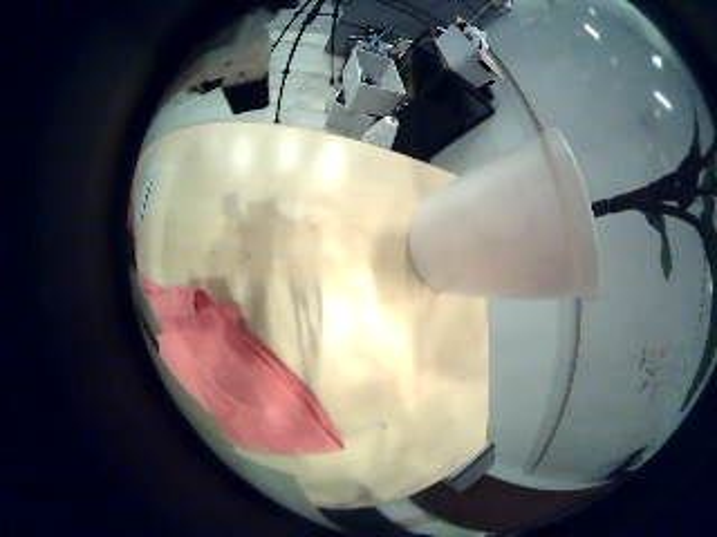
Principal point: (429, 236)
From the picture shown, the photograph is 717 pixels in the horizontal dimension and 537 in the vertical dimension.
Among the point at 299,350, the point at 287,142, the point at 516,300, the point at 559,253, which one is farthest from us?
the point at 516,300

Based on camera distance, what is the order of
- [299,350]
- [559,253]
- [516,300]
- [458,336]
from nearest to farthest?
[559,253] → [299,350] → [458,336] → [516,300]

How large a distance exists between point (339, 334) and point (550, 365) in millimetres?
884

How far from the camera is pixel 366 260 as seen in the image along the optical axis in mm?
197

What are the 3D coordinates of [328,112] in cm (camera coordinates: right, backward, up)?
(-69.3, -86.3, 84.3)

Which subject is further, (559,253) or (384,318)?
(384,318)

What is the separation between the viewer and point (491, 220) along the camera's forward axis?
137 millimetres

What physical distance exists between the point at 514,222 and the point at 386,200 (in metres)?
0.171

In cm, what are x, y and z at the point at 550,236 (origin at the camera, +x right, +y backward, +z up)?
(8.5, -10.4, 0.0)

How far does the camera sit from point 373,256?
0.203m

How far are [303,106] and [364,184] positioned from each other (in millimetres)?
1226

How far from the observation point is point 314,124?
80.8 centimetres

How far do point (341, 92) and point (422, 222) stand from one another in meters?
1.152

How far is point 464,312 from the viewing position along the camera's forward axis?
0.944ft

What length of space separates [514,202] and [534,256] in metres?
0.044

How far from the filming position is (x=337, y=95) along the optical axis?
2.365ft

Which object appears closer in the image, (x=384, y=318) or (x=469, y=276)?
(x=469, y=276)

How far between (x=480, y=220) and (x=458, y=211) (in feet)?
0.094

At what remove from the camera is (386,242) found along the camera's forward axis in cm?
21.8

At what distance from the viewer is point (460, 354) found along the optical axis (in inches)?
10.35

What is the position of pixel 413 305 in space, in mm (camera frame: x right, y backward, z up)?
(-23, -225, -97)

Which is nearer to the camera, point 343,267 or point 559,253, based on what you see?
point 559,253

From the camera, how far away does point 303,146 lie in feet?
0.535
